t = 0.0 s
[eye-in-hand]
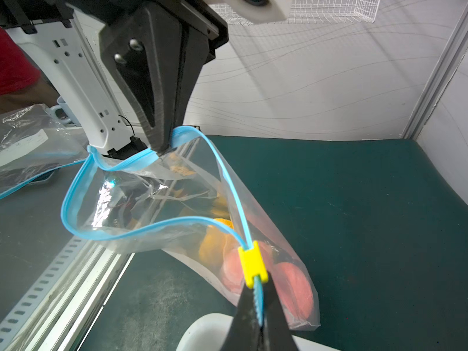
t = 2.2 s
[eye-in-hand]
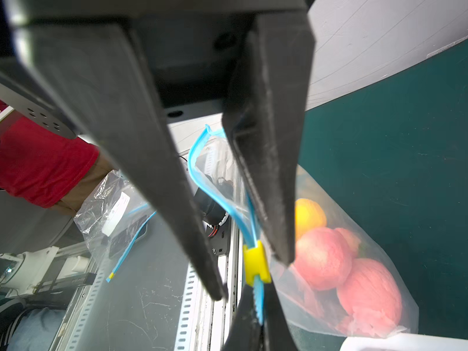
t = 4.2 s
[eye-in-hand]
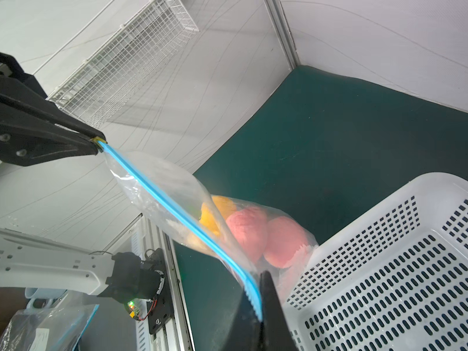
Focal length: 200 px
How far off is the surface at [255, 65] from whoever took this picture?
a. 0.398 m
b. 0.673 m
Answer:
b.
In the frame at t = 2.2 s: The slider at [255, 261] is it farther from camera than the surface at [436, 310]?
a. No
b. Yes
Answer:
a.
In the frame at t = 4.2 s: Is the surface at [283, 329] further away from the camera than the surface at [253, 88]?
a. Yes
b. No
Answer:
b.
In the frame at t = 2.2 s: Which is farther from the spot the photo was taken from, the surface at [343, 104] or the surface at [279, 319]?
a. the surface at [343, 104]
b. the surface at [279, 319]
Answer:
a.
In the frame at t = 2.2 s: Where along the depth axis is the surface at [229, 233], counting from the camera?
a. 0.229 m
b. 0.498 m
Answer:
b.
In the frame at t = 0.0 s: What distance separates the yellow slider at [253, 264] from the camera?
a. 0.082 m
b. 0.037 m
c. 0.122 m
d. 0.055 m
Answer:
a.
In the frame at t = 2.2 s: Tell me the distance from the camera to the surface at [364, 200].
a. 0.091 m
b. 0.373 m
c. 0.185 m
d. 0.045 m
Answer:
b.
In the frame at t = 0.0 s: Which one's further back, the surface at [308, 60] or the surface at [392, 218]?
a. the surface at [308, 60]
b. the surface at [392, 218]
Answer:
a.
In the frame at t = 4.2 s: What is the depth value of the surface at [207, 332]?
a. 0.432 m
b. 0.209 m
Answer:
a.
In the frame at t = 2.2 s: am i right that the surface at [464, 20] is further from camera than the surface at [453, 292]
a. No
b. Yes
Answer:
b.
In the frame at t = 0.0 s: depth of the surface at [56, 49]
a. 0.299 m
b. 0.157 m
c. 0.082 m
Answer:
a.
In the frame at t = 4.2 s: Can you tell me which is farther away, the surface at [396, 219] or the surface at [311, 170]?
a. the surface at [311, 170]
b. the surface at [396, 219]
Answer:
a.
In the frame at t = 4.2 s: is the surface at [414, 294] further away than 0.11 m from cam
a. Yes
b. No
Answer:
a.
